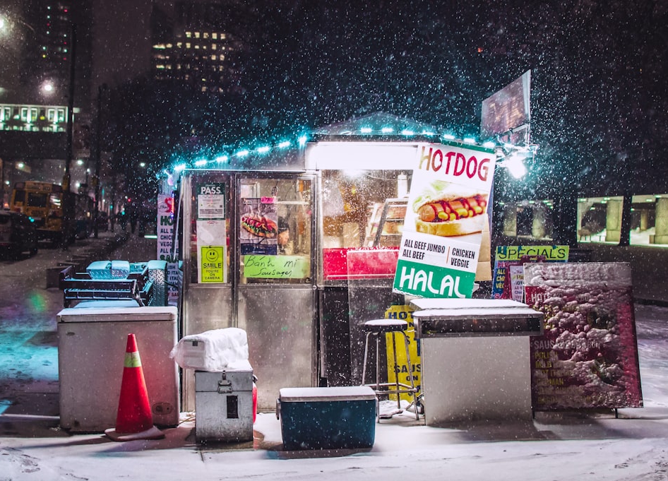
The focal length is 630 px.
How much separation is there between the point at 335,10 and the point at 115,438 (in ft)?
65.8

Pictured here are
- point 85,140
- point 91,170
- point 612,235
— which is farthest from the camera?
point 91,170

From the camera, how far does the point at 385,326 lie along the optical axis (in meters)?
6.25

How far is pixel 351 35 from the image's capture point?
22723 millimetres

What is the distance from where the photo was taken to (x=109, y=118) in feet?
174

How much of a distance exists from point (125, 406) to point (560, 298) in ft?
14.3

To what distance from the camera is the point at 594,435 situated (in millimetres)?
5761

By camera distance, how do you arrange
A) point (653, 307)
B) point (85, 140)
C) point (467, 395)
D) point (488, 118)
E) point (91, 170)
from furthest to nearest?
point (91, 170) > point (85, 140) > point (653, 307) > point (488, 118) > point (467, 395)

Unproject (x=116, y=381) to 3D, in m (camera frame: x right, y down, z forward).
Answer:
(-1.99, 1.30, 5.79)

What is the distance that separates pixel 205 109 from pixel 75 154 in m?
13.3

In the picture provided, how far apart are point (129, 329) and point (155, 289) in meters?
4.29

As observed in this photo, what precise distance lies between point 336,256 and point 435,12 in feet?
56.2

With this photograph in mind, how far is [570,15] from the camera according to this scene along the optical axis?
2036 cm

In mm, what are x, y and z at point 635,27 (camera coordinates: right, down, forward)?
(9397, -6632, 19861)

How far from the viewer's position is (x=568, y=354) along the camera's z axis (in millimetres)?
6427

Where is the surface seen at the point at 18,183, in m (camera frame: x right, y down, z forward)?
(-17.69, -3.16, 35.29)

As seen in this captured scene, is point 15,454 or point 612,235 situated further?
point 612,235

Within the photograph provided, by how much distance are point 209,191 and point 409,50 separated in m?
17.8

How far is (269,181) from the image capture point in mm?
6895

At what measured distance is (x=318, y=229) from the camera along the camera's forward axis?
6929mm

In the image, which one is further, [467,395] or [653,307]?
[653,307]

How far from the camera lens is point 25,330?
36.0 feet

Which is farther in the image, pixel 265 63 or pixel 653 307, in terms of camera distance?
pixel 265 63
